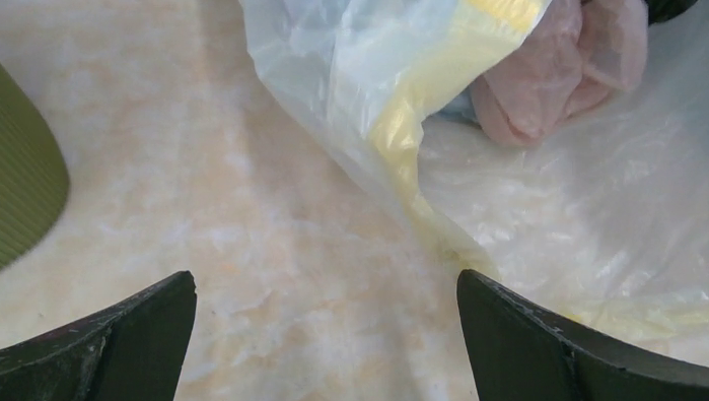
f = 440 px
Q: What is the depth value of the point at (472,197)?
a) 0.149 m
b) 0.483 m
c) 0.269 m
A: c
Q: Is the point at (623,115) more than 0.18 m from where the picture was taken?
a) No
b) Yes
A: b
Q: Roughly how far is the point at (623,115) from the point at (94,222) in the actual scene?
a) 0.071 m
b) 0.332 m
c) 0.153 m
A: b
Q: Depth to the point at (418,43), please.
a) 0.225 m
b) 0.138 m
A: b
